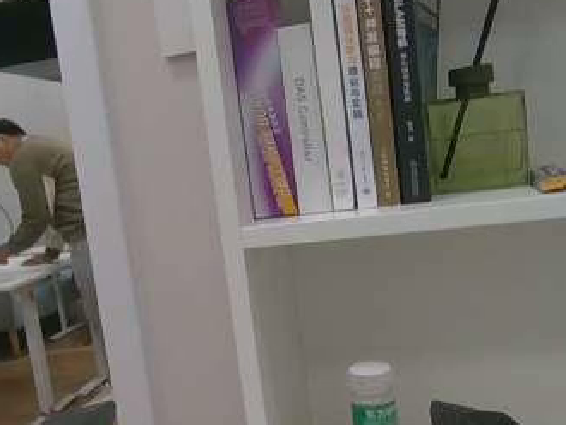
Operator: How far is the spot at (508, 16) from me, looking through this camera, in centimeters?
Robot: 76.0 centimeters
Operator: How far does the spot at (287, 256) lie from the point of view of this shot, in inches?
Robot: 31.7 inches
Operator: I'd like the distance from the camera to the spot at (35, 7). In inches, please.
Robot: 239.7 inches
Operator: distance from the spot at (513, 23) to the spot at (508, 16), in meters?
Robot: 0.009 meters
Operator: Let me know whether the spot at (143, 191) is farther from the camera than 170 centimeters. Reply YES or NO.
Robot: NO
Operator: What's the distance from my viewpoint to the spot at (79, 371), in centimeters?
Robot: 402.4 centimeters
